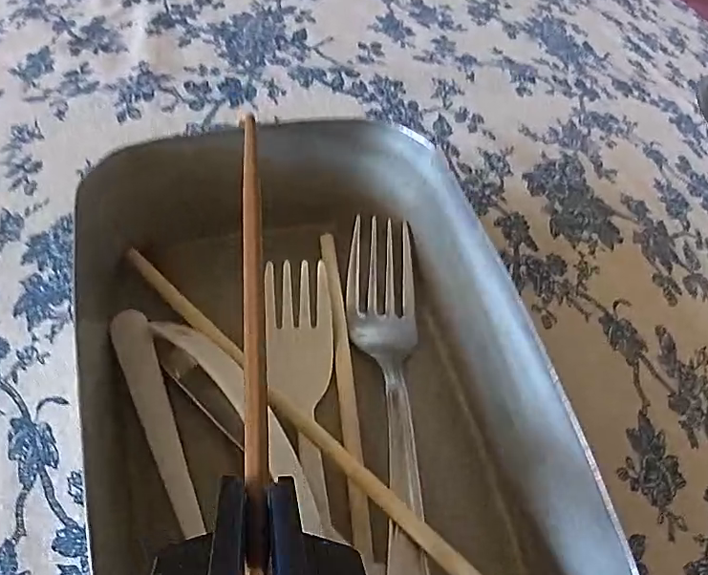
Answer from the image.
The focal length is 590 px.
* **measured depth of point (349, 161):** 214mm.
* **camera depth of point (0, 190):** 237mm.
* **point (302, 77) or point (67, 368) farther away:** Point (302, 77).
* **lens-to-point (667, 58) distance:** 445mm.
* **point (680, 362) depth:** 232mm.
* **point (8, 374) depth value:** 182mm.
